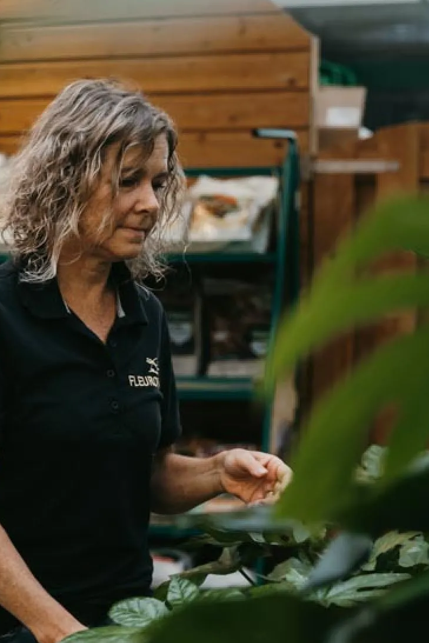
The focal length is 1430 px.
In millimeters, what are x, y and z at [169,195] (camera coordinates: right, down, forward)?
(-71, -196, 2236)

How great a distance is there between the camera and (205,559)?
402cm

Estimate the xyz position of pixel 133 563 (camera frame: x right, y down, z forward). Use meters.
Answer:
(-0.11, 0.34, 1.98)

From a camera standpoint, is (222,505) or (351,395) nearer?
(351,395)

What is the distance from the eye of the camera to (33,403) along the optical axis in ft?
6.18

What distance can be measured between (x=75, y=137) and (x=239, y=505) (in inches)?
85.8

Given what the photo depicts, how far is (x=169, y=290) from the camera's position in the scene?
201 inches

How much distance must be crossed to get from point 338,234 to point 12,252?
319 cm

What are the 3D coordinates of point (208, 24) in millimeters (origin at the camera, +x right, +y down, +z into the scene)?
(-2, -108, 523)

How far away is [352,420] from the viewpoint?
34 cm

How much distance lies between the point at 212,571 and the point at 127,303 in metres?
1.08

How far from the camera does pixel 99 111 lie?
2030mm

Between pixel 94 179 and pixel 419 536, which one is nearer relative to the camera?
pixel 419 536

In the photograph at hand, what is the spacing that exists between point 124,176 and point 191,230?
2.71 m

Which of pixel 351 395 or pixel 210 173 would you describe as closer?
pixel 351 395

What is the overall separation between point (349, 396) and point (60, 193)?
5.56ft

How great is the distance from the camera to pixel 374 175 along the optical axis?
5063mm

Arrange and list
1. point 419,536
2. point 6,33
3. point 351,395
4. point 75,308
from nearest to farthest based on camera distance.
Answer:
point 351,395 → point 6,33 → point 419,536 → point 75,308

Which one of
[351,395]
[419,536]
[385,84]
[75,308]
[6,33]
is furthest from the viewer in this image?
[385,84]

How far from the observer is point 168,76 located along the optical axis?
5.42 m

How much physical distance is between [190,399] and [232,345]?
0.81ft

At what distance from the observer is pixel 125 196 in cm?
200

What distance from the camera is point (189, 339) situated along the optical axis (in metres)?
4.93
